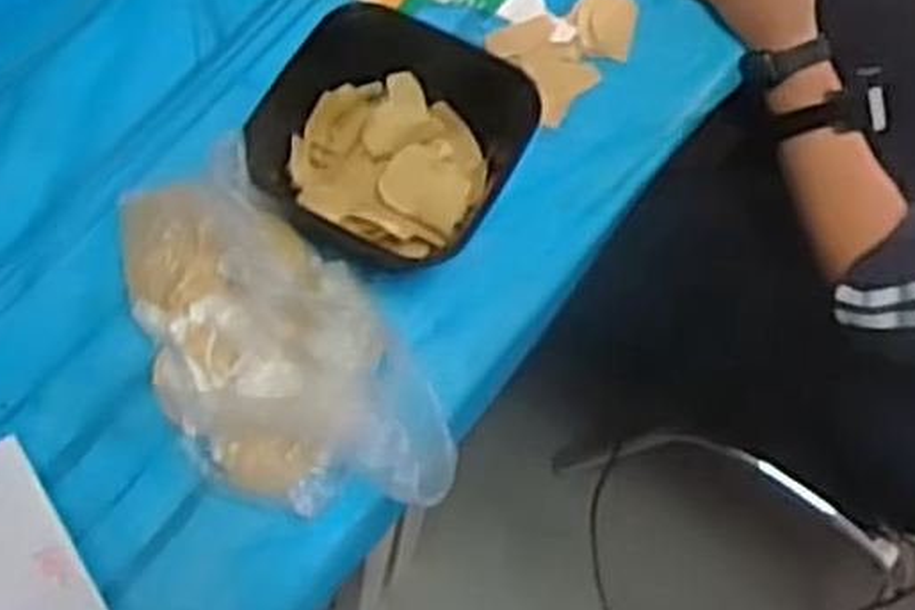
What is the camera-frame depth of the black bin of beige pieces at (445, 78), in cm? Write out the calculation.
Edge pixels: (463, 38), (322, 251)
Physical size across the view: about 19.2 cm
Apparent size = sqrt((463 - 322)^2 + (251 - 38)^2) = 255 px
Focal length: about 1190 px
Depth = focal length * physical size / apparent size = 1190 * 19.2 / 255 = 89.6 cm
